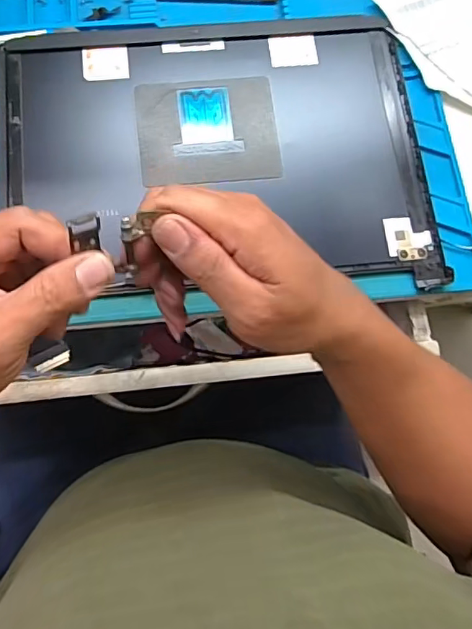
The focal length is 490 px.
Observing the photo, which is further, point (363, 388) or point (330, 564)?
point (363, 388)

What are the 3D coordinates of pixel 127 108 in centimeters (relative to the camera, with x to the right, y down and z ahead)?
(-9.5, -18.1, 39.6)

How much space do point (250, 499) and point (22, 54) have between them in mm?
400

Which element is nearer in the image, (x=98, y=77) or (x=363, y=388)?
(x=363, y=388)

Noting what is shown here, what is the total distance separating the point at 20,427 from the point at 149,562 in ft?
1.005

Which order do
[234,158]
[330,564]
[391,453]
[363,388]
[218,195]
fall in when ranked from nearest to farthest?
[218,195]
[330,564]
[363,388]
[391,453]
[234,158]

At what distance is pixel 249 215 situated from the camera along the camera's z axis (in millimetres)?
255

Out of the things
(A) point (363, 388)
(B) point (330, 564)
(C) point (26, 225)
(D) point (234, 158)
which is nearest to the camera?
(C) point (26, 225)

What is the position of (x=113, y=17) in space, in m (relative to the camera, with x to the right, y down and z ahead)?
(-0.114, -0.280, 0.409)

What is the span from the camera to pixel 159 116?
0.400 metres

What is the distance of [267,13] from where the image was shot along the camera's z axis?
0.429 metres

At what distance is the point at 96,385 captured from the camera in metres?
0.407

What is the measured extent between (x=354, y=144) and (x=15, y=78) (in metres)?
0.305

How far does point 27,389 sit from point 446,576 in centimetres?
29.8

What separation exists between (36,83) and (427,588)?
43.6 cm

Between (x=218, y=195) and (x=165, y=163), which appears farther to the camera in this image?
(x=165, y=163)

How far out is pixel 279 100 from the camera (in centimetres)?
42.1

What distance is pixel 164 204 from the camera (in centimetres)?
25.0

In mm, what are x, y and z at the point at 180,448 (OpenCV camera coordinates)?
(-54, 113, 461)

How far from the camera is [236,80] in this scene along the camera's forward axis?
41.4 cm

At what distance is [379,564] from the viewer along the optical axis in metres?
0.303

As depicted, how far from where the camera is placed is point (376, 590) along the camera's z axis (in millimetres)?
285

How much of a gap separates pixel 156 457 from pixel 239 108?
310 millimetres
